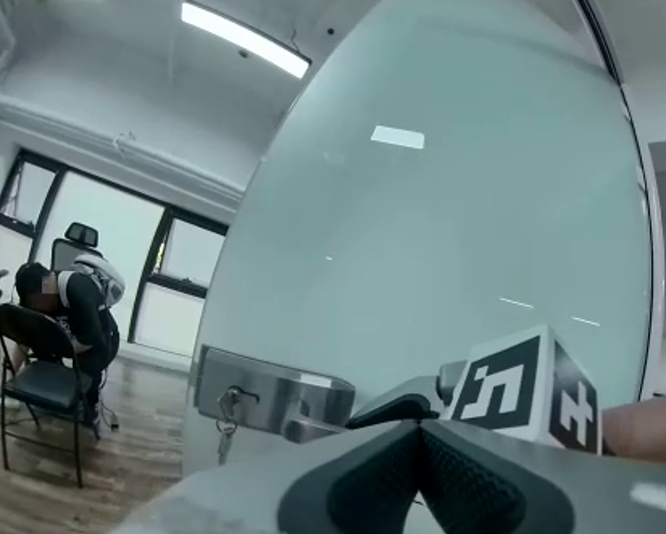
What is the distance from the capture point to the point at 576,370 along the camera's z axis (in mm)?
70

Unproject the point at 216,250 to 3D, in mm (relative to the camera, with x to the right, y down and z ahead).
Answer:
(-1454, -213, 3108)

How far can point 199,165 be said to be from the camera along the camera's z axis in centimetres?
271.2

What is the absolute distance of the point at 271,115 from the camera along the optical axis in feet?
9.702

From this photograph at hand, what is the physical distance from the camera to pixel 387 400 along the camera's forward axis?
19.4 centimetres

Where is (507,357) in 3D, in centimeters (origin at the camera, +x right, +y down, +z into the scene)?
(8.2, 4.4, 9.2)

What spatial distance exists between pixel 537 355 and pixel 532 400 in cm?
2.3

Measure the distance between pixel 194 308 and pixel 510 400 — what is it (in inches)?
133.11

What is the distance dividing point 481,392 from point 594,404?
6.2 centimetres

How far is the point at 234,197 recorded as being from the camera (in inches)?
113.24

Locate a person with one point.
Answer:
(74, 299)

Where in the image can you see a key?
[224, 436]

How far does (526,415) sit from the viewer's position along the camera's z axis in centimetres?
5.7

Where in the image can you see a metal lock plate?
[270,399]

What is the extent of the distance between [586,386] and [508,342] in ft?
0.154

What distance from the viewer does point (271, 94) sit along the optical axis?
2.648m

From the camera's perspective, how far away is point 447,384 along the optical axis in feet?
0.418
